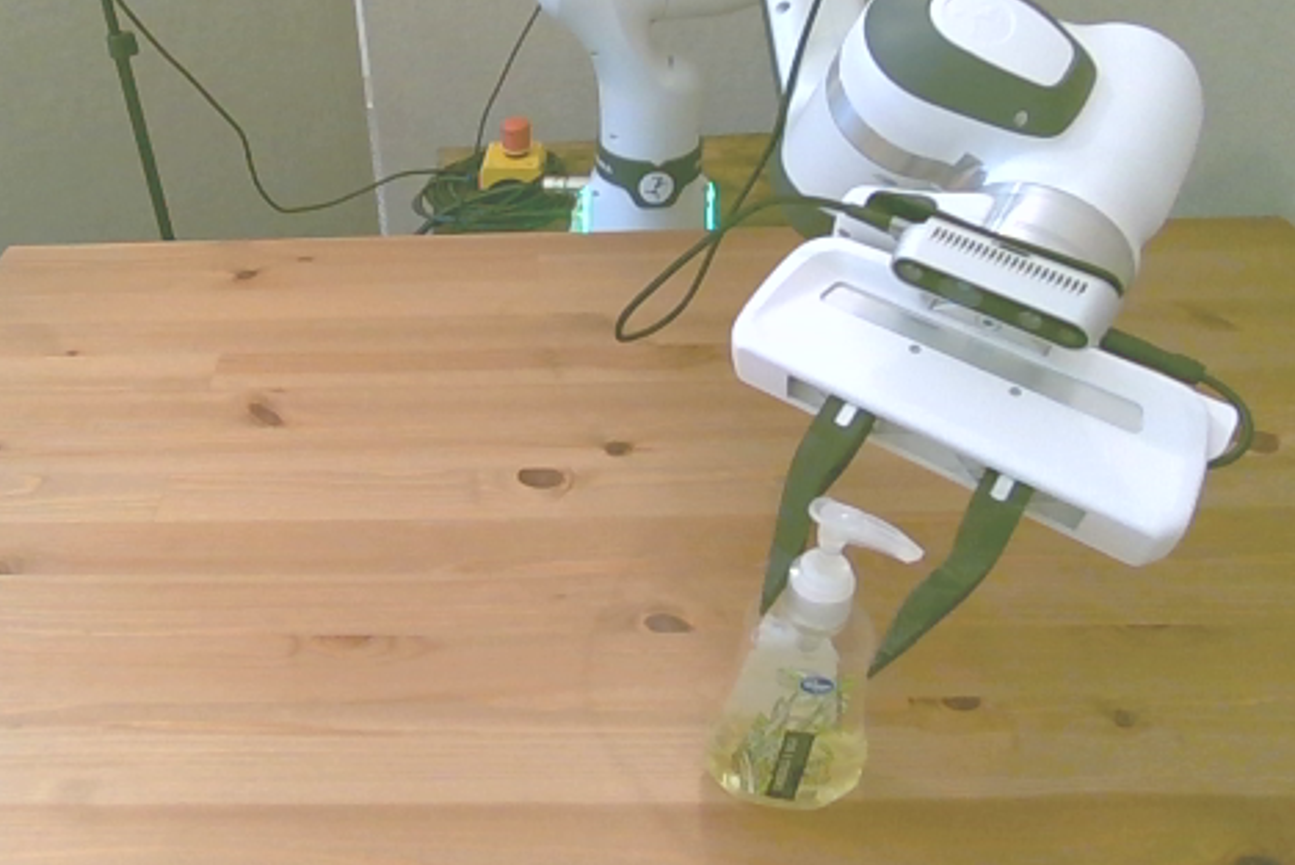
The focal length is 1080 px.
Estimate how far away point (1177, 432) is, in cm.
43.9
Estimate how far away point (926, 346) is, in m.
0.484
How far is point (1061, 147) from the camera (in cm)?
49.8
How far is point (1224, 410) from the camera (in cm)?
45.5
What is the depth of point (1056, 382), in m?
0.465
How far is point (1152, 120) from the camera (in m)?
0.502
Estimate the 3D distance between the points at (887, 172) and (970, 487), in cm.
17.2
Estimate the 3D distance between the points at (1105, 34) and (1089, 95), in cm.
5.0
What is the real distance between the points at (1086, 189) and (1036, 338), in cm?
7.6
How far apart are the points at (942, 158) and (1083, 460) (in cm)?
16.0
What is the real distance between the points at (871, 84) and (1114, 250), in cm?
13.0
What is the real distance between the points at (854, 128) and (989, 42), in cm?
7.1
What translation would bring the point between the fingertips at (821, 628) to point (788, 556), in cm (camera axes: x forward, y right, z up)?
0.9, -1.1, 2.7
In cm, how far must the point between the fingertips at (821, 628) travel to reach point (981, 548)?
7.1
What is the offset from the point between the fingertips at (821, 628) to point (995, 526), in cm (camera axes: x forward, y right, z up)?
-0.2, 7.0, 4.2
